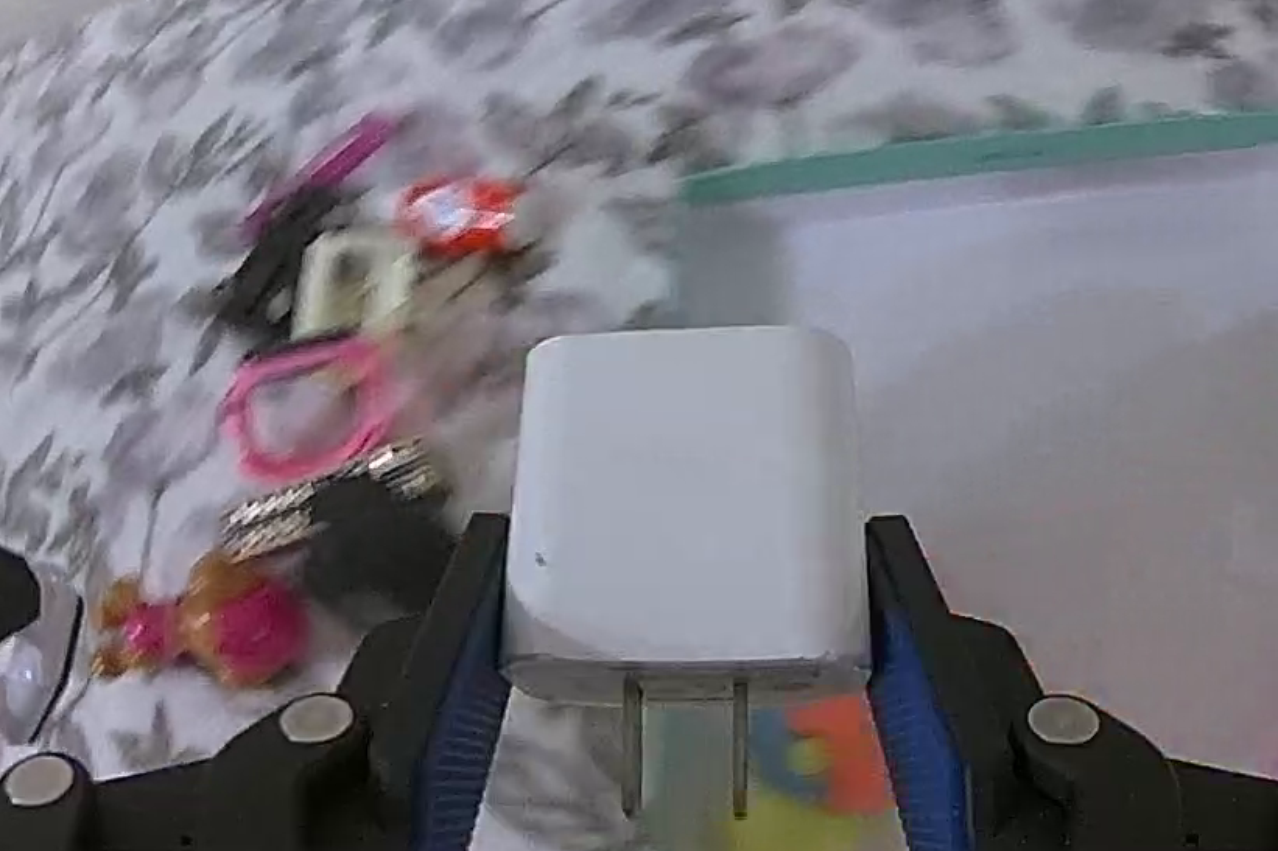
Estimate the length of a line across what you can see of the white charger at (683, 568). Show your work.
Physical size ≈ 4.0 cm
Edge pixels: (506, 568), (864, 568)
Size in pixels = 864 - 506 = 358 px
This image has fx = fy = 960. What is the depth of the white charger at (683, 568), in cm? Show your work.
Distance from the camera = focal length * physical size / size in pixels = 960 * 4.0 / 358 = 10.7 cm
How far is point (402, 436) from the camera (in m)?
0.322
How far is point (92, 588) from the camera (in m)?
0.309
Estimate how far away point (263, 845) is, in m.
0.059
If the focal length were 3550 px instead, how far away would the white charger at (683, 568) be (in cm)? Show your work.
Distance from the camera = focal length * physical size / size in pixels = 3550 * 4.0 / 358 = 39.7 cm
